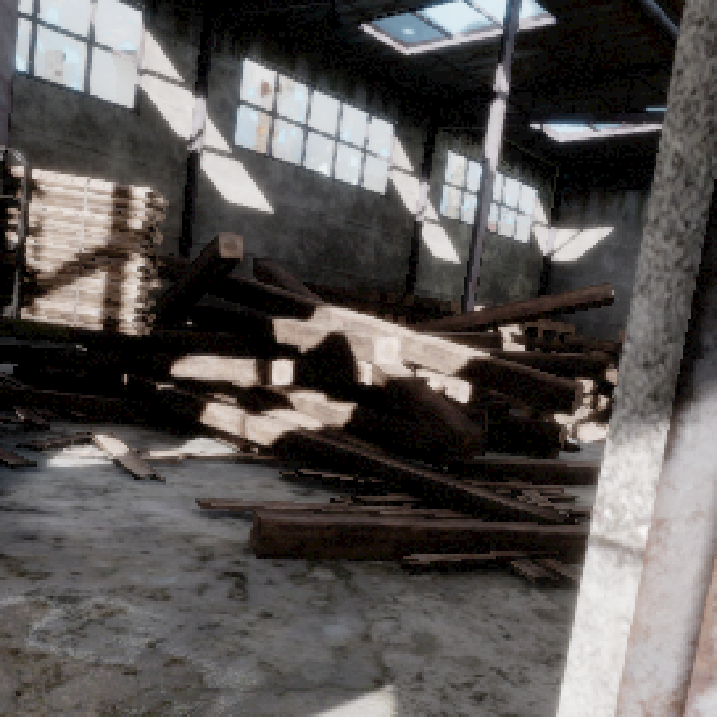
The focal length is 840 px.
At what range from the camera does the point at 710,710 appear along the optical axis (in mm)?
980

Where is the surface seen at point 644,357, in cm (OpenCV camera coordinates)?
(40, 0, 115)

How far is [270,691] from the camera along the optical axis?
3165 millimetres

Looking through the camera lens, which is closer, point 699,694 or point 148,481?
point 699,694

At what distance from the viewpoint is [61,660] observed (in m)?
3.28

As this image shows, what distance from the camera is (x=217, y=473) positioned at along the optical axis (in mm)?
7130

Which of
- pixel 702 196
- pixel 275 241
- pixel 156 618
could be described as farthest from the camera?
pixel 275 241

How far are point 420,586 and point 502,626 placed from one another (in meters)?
0.65

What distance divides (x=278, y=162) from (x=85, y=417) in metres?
14.0

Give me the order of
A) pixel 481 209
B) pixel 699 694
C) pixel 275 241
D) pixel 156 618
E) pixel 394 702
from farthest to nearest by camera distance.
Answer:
pixel 275 241 → pixel 481 209 → pixel 156 618 → pixel 394 702 → pixel 699 694

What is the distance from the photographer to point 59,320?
5.98 meters

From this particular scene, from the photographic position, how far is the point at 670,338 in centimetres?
113

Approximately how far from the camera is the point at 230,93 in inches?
805

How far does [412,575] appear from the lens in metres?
4.86

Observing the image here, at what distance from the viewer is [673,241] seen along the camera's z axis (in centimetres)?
113

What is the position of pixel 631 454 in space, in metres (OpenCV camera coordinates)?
(0.39, 0.14, 1.15)

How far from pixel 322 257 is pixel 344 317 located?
14460 mm

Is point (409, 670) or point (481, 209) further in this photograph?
point (481, 209)

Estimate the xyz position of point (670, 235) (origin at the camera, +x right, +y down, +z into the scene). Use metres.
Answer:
(0.43, -0.16, 1.14)

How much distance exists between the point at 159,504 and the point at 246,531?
76 cm

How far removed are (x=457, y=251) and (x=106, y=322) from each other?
73.2ft

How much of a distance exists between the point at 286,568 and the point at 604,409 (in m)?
11.5

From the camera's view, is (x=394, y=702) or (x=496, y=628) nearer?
(x=394, y=702)
